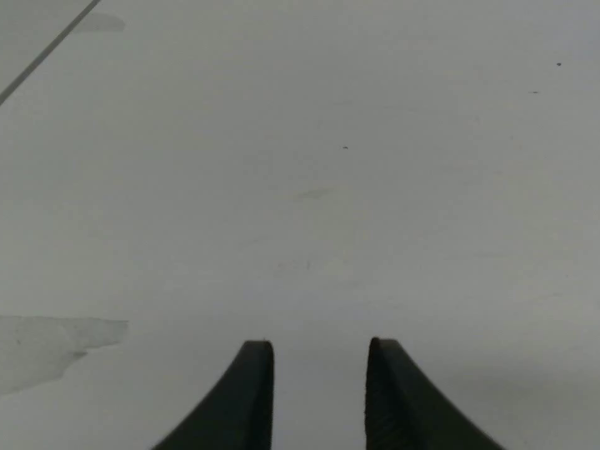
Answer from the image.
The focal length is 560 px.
Who's farther from the camera here, the spot at pixel (118,201) or the spot at pixel (315,395)?
The spot at pixel (118,201)
What distance is the spot at pixel (171,167) from the camera at?
About 30.6 cm
Tell me: the spot at pixel (194,260) or the spot at pixel (306,135), which is nearer the camera?
The spot at pixel (194,260)
Which is nearer to the camera, would you say: the spot at pixel (570,279) or the spot at pixel (397,79)?
The spot at pixel (570,279)
